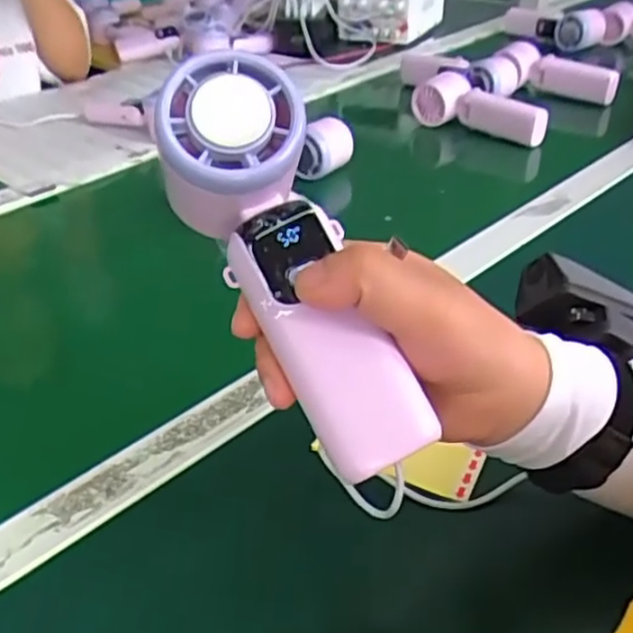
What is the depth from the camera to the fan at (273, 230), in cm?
26.7
